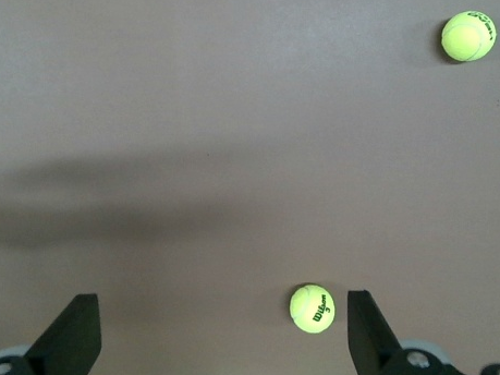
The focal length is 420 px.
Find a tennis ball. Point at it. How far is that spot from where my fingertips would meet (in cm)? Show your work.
Where the fingertips would meet: at (224, 298), depth ~ 16.4 cm
Tennis ball: at (468, 36), depth ~ 55.7 cm
Forward = object depth - fingertip depth = 55.7 - 16.4 = 39.3 cm
Right of the fingertips ~ 29.9 cm
Down from the fingertips ~ -20.3 cm
Straight-line distance = sqrt(forward**2 + right**2 + down**2) = sqrt(39.3**2 + 29.9**2 + (-20.3)**2) = 53.4 cm
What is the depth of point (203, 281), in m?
0.682
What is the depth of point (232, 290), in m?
0.683
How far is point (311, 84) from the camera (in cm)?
62.8
